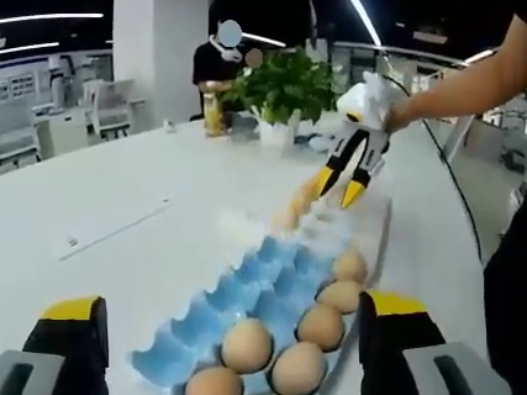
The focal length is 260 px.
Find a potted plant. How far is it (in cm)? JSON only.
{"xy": [289, 90], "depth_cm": 71.5}
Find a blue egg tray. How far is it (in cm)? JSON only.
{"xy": [273, 288], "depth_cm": 24.3}
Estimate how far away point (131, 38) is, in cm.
290.2
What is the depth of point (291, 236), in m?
0.338
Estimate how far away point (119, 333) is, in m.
0.216
